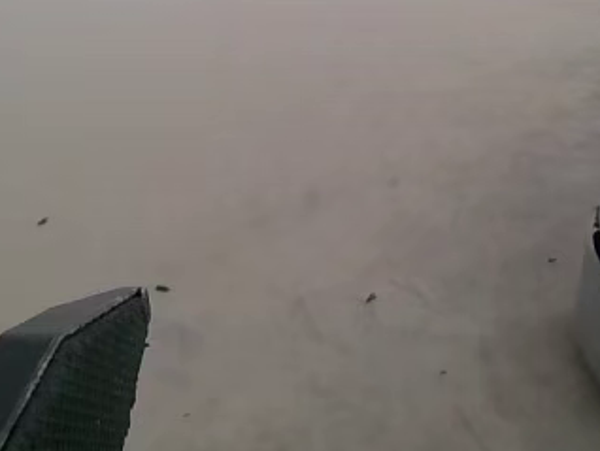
Is it the case that pixel (x=370, y=406) lies farther from the camera than pixel (x=506, y=48)? True or false?
False.
camera to pixel (x=570, y=308) distance pls
A rough figure will do.
About 18cm.
How much is the distance from pixel (x=506, y=48) to pixel (x=257, y=168)? A rough figure will do.
About 18cm.
Which one is deeper in the image, pixel (x=38, y=438) or pixel (x=161, y=200)?
Pixel (x=161, y=200).
For pixel (x=257, y=168) and pixel (x=34, y=416), whose distance to the camera is larger?
Pixel (x=257, y=168).
Give me the direct distance from pixel (x=38, y=438) to pixel (x=570, y=308). A rough figure will do.
About 15cm.
